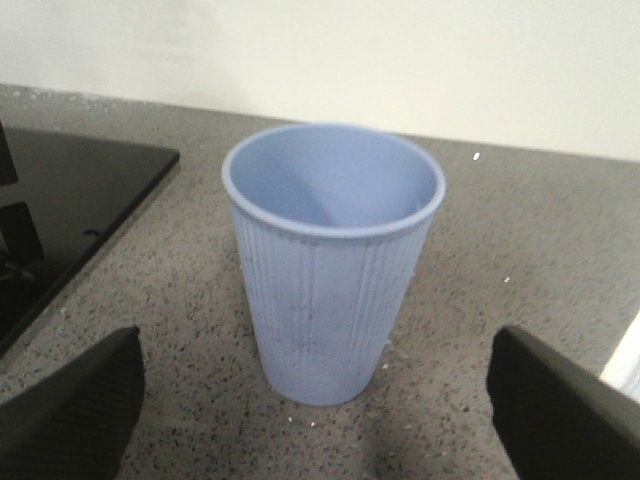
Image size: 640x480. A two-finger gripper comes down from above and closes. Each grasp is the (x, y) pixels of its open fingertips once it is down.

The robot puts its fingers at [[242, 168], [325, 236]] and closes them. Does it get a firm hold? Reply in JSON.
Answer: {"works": true}

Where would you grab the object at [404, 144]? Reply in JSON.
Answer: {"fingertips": [[217, 221], [439, 242]]}

